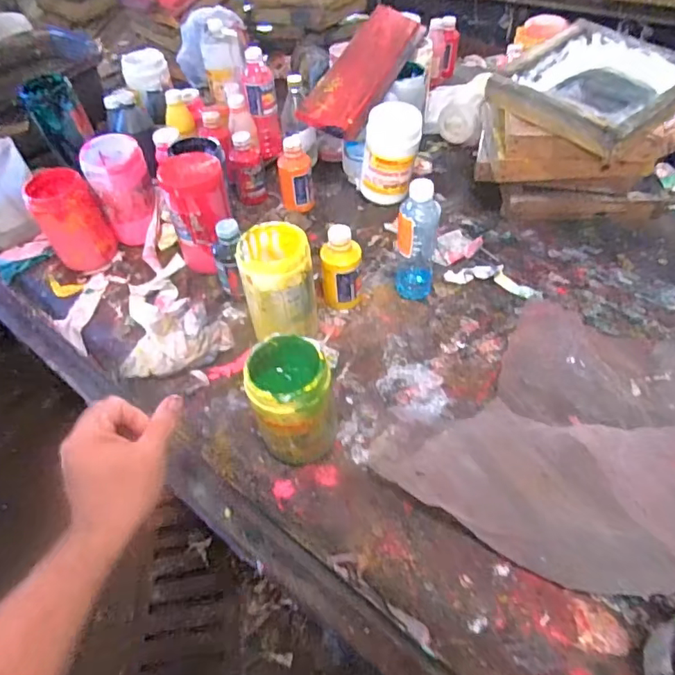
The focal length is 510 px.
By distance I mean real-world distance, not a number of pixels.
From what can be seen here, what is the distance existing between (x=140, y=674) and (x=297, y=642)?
422 millimetres

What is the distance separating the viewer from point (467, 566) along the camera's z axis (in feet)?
1.773

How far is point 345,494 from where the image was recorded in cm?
60.4

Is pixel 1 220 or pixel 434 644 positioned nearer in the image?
pixel 434 644

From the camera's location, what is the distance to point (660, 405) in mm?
655

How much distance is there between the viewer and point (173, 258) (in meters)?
0.888

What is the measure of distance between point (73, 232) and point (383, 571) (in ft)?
2.302

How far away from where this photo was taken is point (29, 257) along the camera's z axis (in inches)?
36.16

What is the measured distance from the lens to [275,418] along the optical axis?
1.763ft

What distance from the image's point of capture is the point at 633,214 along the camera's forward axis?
909 millimetres

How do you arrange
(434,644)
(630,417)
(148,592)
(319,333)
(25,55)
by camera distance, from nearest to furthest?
(434,644) → (630,417) → (319,333) → (25,55) → (148,592)

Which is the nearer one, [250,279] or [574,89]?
[250,279]

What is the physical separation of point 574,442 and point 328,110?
692 millimetres

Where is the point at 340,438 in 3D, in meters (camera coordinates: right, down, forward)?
(0.004, 0.128, 0.649)

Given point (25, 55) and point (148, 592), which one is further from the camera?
point (148, 592)

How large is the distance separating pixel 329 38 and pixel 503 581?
1.582m

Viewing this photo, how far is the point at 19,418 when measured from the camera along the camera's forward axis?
2097 millimetres

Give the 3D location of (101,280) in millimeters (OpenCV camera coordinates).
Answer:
(-403, -97, 870)

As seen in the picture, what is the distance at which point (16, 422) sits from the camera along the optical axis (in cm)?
209.9

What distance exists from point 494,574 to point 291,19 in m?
1.517

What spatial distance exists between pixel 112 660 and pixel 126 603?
5.67 inches

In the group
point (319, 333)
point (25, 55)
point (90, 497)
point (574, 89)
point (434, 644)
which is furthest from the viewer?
point (25, 55)

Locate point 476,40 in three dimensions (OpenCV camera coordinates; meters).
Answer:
(0.535, -1.138, 1.955)
